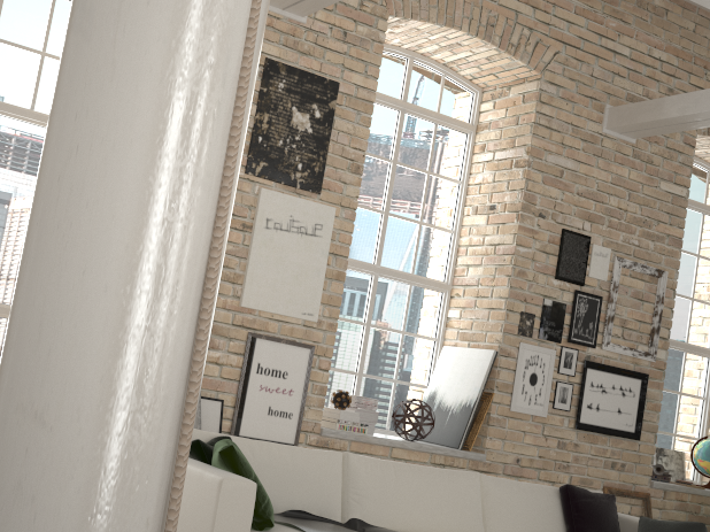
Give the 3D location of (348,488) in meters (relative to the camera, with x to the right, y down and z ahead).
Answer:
(-0.04, 1.17, 5.40)

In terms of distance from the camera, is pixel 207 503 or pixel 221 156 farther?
pixel 207 503

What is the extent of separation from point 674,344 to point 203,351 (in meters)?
9.18

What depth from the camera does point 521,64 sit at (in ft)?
26.1

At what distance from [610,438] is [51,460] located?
7.75 m

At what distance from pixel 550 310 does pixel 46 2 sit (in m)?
4.31

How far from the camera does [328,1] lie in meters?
6.49

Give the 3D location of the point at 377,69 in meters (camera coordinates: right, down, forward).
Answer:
(0.15, -1.36, 7.16)

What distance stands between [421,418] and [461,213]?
6.18 feet

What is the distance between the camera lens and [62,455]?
1065 mm

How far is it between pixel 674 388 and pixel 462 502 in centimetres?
467

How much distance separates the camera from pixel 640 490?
8.55 meters

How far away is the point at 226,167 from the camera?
117cm

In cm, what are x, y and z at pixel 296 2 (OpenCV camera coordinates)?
(-38, -169, 661)

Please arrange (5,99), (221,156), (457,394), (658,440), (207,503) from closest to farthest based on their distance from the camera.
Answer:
(221,156) → (207,503) → (5,99) → (457,394) → (658,440)

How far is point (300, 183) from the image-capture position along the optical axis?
679cm

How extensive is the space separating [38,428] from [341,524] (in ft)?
14.4

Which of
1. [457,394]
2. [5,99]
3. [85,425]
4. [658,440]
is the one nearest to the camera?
[85,425]

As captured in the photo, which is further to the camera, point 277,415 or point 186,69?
point 277,415

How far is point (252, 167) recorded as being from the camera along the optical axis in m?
6.59

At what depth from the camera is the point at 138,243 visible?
3.61ft

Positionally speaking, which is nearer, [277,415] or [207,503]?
[207,503]

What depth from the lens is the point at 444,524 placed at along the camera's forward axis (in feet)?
18.6
